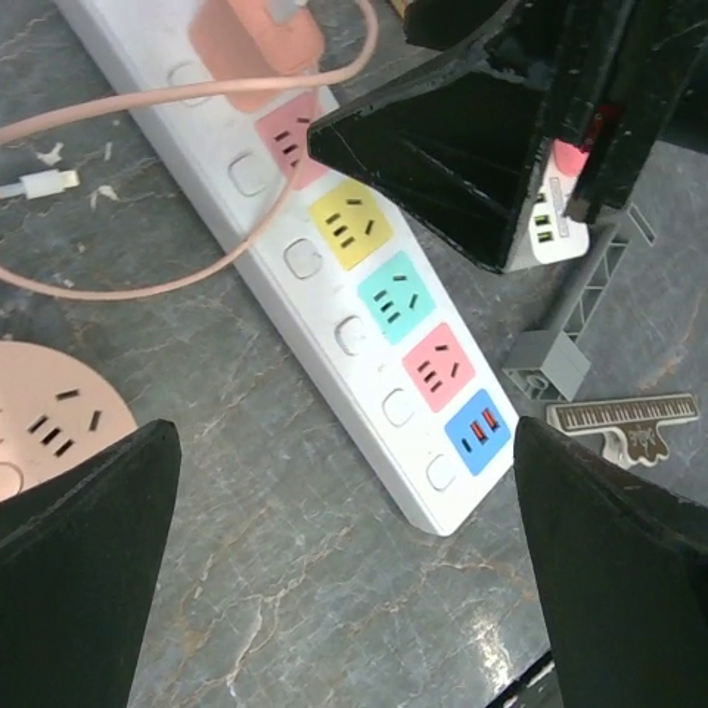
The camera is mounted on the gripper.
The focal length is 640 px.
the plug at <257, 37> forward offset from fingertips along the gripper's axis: 151 millimeters
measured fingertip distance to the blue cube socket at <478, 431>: 193 millimeters
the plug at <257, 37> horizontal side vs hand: Left
